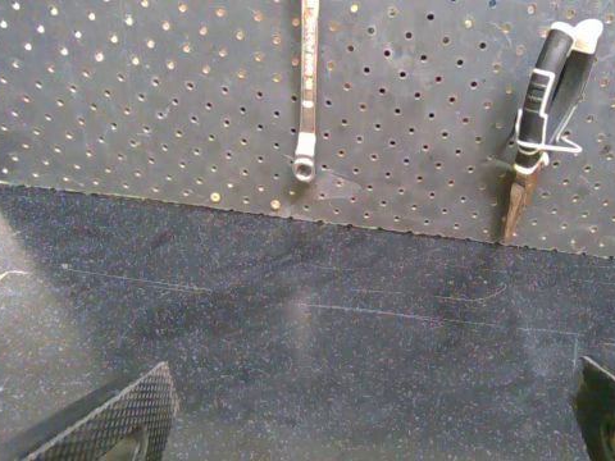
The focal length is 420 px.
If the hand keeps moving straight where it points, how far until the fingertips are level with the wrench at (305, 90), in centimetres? around 23.5 centimetres
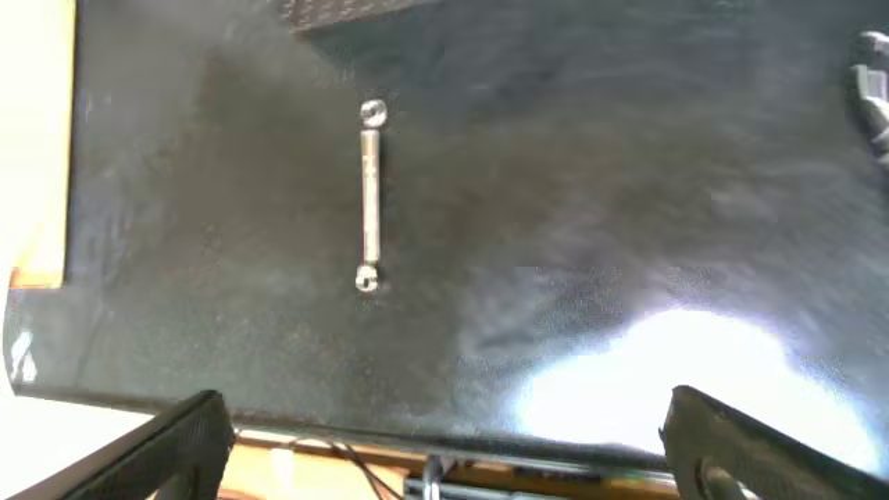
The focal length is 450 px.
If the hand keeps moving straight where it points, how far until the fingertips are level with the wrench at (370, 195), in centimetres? around 36.1 centimetres
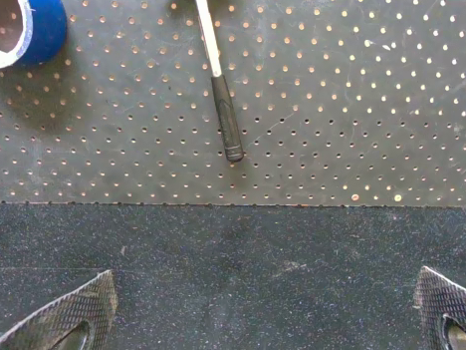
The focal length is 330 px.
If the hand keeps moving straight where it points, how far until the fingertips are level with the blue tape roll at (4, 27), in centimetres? around 23.9 centimetres
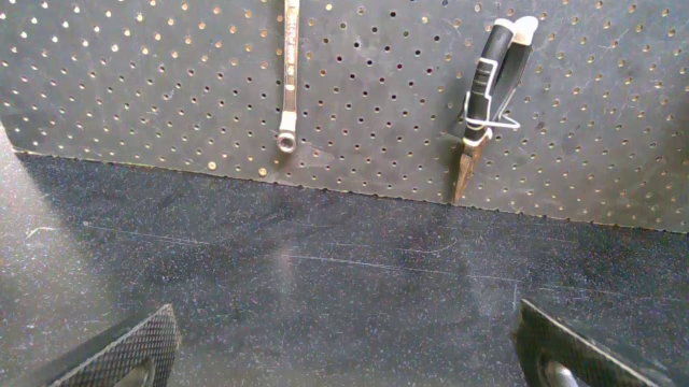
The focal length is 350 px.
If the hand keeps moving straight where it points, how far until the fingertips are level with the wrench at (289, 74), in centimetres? around 23.4 centimetres
